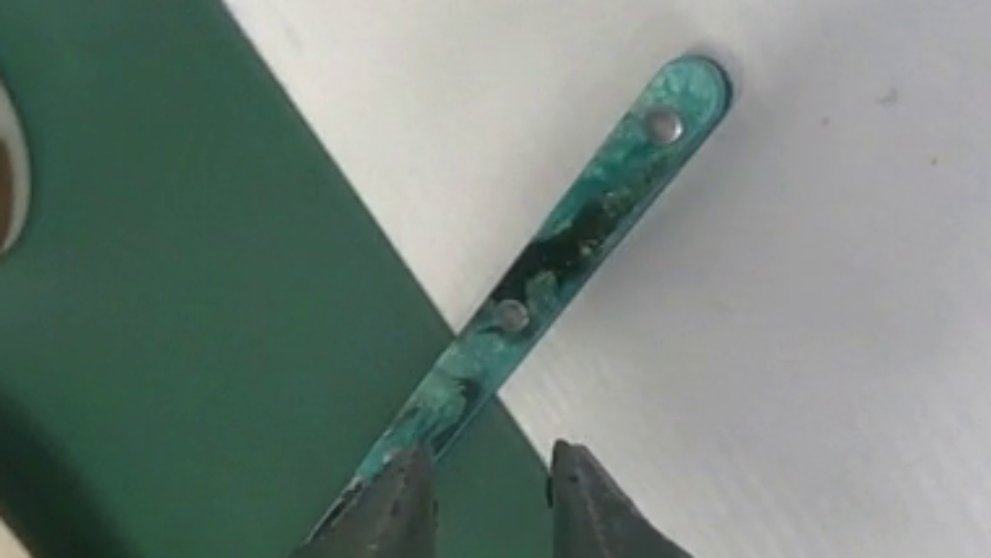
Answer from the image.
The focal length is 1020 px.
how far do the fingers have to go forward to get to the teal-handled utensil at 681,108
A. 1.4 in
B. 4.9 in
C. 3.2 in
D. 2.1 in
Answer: D
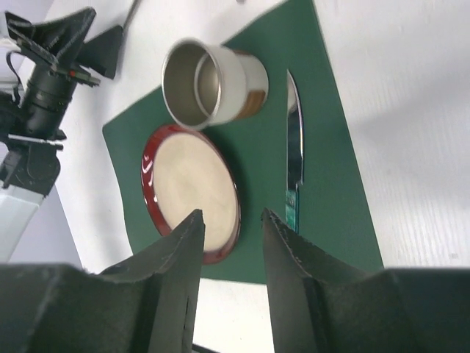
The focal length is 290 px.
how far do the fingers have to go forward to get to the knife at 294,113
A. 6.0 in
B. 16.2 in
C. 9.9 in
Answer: A
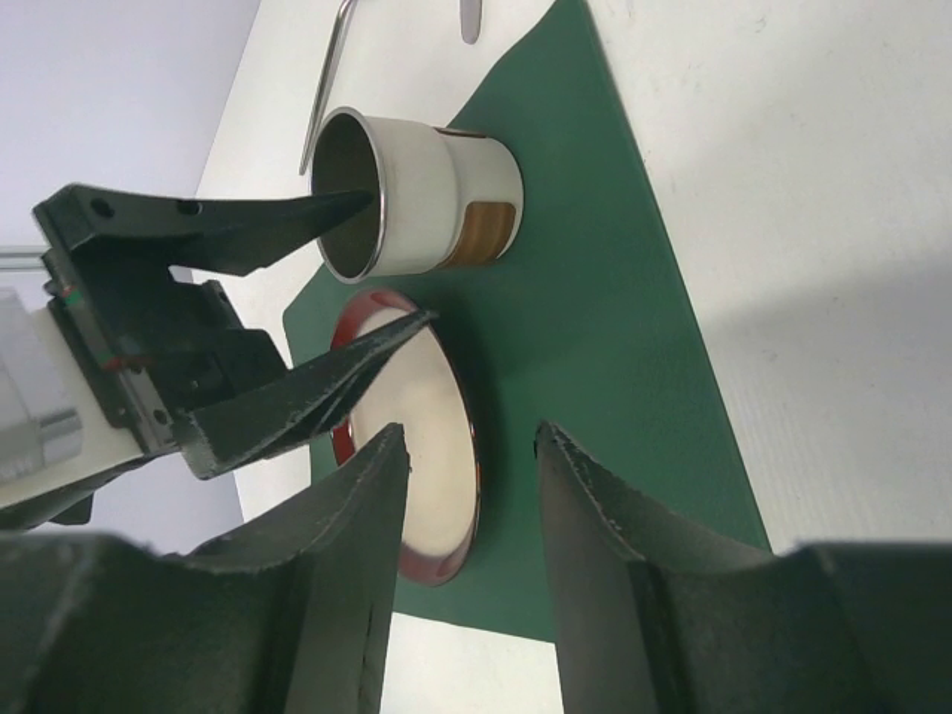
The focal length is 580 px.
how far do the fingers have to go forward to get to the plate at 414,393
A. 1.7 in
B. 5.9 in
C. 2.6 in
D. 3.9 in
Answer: B
